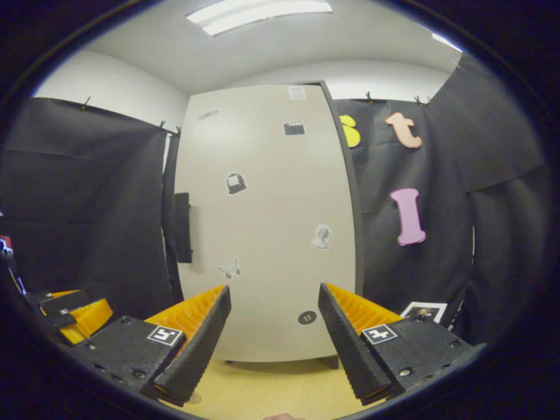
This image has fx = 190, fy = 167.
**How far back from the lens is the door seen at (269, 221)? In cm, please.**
35.6 cm.

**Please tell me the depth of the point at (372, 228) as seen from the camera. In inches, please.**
31.1 in.

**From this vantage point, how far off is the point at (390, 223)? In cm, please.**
76.2 cm.

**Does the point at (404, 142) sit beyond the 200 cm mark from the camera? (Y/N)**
N.

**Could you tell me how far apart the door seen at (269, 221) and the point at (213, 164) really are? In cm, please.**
18.1 cm.

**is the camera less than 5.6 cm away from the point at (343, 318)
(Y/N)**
N.

